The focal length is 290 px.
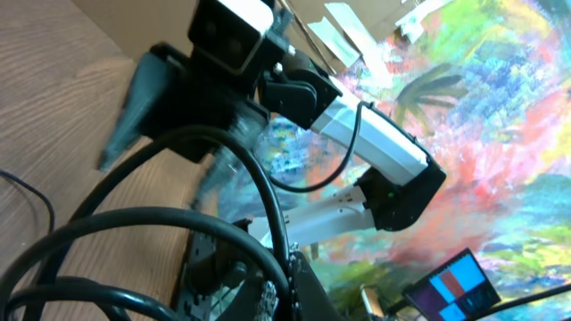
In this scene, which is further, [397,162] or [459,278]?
[459,278]

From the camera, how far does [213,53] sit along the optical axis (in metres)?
0.202

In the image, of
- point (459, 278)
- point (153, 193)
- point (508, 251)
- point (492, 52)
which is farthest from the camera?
point (508, 251)

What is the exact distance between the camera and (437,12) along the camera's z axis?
0.849m

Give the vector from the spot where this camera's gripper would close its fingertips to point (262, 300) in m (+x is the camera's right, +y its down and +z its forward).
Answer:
(-0.004, -0.004, -0.033)

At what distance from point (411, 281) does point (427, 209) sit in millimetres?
491

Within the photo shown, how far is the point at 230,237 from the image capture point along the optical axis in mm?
83

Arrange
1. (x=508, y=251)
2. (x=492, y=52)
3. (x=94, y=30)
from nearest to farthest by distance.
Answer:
1. (x=94, y=30)
2. (x=492, y=52)
3. (x=508, y=251)

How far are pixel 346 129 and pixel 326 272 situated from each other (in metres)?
1.234

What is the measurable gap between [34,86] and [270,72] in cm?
48.2

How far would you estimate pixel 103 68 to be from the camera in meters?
0.698

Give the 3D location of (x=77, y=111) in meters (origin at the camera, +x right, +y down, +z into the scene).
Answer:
(-0.400, -0.096, 0.549)

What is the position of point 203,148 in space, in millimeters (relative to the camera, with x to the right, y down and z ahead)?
(-66, -10, 232)

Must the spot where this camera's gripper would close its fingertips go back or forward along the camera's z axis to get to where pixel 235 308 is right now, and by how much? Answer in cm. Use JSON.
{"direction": "back", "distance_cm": 3.6}

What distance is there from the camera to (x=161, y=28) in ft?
2.636

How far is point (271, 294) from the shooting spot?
0.070 m

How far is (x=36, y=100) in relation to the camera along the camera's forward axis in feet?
1.603

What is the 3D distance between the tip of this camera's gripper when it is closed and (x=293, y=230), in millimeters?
364

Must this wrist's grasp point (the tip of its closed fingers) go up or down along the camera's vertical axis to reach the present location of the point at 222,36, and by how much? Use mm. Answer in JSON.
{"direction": "up", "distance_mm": 116}

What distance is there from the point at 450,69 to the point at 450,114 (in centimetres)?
16.9

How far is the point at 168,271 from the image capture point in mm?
516

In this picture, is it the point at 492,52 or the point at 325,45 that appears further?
the point at 492,52

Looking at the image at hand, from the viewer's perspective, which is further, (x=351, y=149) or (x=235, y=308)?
(x=351, y=149)

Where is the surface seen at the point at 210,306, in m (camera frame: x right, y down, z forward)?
(-0.133, 0.253, 0.502)

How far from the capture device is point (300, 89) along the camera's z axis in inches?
11.27

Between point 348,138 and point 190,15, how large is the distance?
0.661 m

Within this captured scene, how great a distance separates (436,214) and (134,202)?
4.000 ft
